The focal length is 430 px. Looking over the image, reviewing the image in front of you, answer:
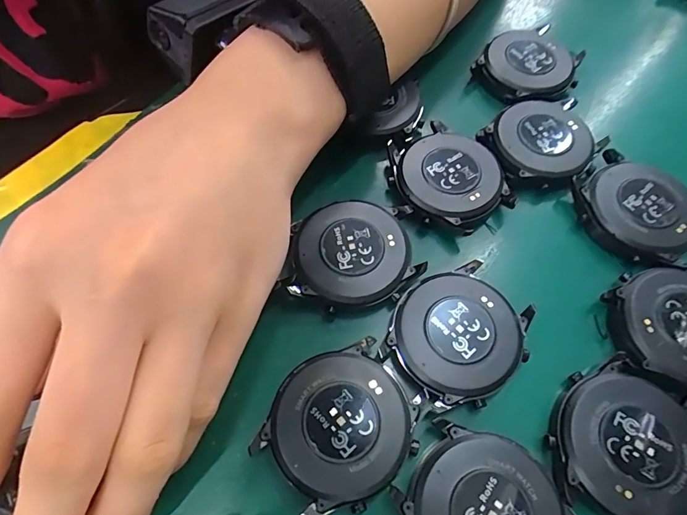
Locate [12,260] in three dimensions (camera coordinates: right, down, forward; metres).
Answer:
(-0.079, 0.001, 0.103)

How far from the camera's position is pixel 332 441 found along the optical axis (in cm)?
13.5

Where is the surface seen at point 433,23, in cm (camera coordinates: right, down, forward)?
(4.1, -10.7, 19.9)

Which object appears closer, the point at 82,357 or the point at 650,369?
the point at 82,357

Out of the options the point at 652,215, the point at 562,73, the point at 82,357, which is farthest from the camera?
the point at 562,73

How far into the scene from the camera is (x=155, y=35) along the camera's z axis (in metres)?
0.19

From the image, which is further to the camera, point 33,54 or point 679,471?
point 33,54

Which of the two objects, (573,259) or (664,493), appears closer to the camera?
(664,493)

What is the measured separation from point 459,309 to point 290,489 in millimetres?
83

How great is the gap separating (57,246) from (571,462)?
0.516ft

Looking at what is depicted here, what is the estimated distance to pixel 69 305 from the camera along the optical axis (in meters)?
0.10

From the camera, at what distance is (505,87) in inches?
8.40

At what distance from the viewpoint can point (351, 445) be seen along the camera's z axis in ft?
0.44

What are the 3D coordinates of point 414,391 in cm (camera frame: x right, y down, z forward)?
(2.3, 4.5, 14.4)

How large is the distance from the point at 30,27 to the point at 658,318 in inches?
11.85

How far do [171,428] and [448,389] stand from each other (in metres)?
0.09

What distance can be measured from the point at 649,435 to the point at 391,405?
8.0cm

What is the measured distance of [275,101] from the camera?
152mm

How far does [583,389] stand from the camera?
0.475 ft

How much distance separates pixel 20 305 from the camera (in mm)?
103

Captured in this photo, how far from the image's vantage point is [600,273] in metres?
0.17

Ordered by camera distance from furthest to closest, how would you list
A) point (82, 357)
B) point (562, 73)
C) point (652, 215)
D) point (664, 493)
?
1. point (562, 73)
2. point (652, 215)
3. point (664, 493)
4. point (82, 357)
